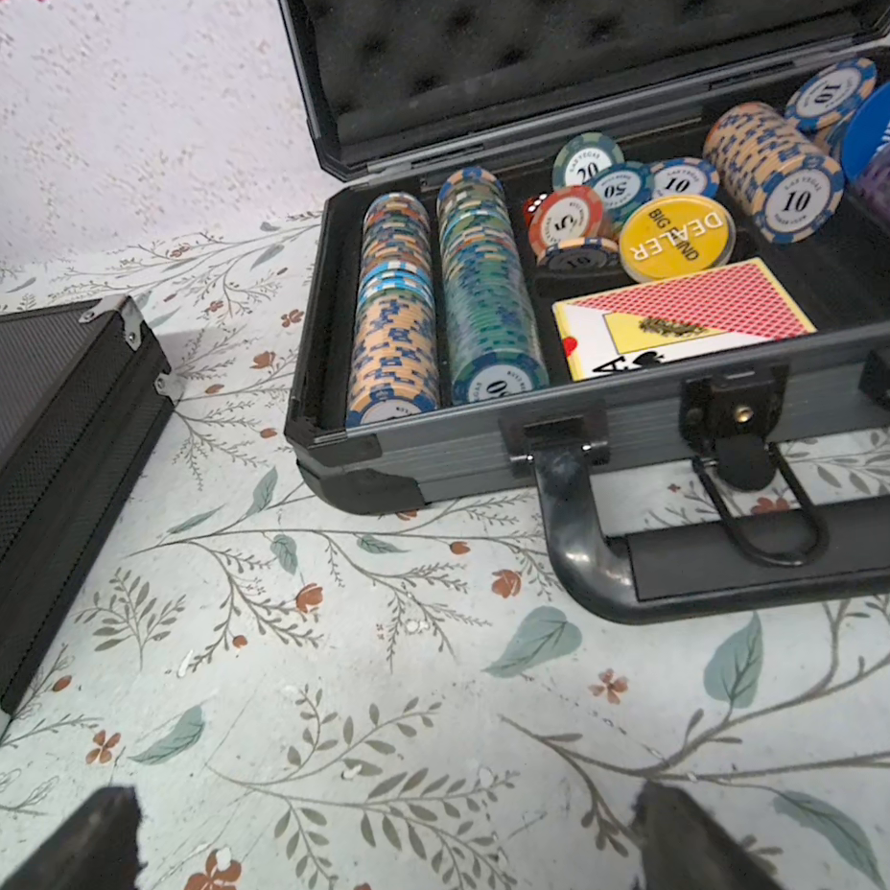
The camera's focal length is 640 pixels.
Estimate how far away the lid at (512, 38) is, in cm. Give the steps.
True span ≈ 31.6 cm
Edges: (290, 38), (877, 38)
Span in pixels = 877 - 290 = 587 px
Depth = focal length * true span / span in pixels = 640 * 31.6 / 587 = 34.5 cm
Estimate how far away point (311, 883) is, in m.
0.187
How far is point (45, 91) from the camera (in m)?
0.518
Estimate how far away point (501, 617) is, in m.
0.229
